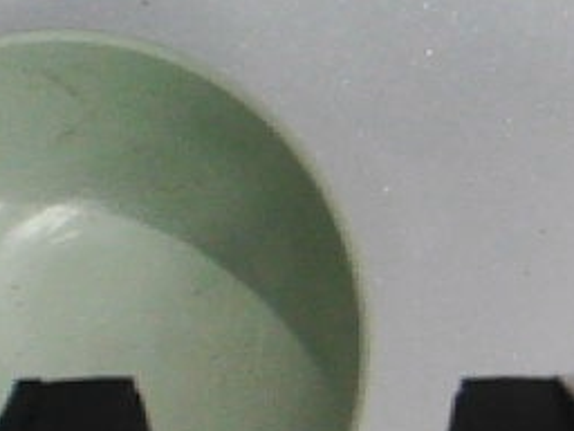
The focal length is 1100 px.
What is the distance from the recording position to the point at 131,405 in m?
0.104

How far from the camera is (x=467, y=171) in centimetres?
28.6

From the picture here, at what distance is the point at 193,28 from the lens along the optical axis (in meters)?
0.292

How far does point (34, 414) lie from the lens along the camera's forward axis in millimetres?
102

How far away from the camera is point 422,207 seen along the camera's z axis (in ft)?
0.939

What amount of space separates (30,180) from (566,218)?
13.7cm

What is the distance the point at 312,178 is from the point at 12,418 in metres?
0.129

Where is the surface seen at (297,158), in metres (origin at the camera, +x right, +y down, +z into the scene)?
(0.002, -0.012, 0.225)

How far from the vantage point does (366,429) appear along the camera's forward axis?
28.3 cm

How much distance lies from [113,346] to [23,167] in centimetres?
5.2

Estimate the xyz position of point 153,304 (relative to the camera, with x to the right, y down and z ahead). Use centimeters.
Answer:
(-3.4, 2.3, 28.6)

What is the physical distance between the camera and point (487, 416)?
10.3 centimetres

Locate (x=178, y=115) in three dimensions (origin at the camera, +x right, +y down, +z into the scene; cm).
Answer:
(-2.4, -2.2, 24.6)

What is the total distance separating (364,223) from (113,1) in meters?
0.090

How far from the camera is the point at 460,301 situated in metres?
0.284

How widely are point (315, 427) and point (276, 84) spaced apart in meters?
0.094

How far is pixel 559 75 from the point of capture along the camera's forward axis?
0.287 metres
